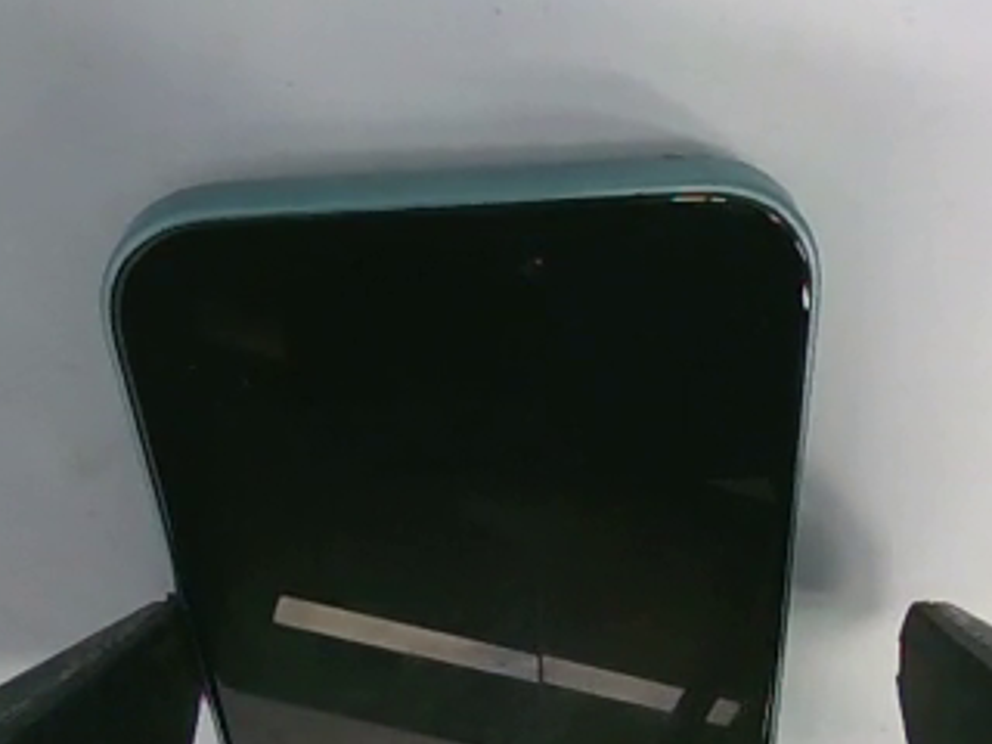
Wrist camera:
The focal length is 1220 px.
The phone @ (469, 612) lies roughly 0.4 inches from the fingertips.
